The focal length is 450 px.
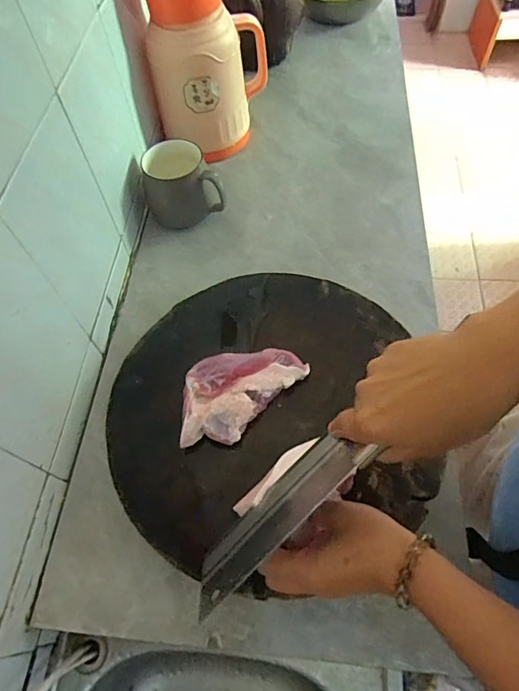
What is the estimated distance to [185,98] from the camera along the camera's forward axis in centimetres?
61.7

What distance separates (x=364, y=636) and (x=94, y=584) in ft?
0.82

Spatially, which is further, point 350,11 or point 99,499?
point 350,11

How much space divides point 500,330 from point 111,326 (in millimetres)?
456

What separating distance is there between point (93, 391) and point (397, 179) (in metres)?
0.52

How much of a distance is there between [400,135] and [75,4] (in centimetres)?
49.3

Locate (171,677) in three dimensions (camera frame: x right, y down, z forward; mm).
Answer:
(-107, 399, 555)

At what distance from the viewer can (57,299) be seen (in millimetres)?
435

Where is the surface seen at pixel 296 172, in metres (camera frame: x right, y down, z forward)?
(0.056, -0.266, 0.685)

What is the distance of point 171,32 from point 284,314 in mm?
387

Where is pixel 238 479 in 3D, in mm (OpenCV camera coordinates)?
(-21, 128, 437)

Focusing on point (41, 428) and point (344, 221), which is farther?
point (344, 221)

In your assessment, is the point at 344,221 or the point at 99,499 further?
the point at 344,221

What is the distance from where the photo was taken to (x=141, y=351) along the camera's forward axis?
509mm

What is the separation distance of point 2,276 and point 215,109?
42.1cm

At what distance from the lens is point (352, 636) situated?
402 millimetres

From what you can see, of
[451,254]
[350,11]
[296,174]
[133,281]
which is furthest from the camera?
[451,254]

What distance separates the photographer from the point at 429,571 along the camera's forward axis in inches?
11.80

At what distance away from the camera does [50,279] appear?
41.9 cm

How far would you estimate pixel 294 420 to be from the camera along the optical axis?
1.518 feet

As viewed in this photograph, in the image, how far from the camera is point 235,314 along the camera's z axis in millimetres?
517

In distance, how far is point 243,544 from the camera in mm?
349

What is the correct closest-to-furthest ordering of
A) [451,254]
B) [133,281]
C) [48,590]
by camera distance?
[48,590]
[133,281]
[451,254]
